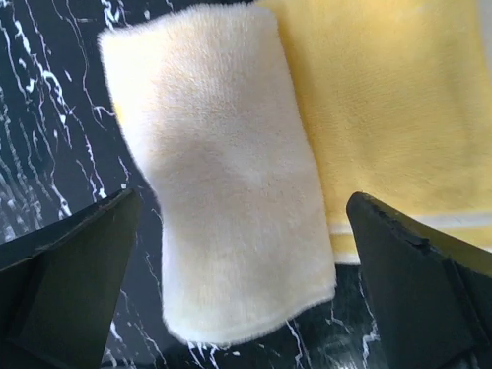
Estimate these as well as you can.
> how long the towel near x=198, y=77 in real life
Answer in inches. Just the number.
5.3
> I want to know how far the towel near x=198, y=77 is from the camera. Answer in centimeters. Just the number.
15.1
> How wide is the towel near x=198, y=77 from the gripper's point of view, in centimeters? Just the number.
7.1
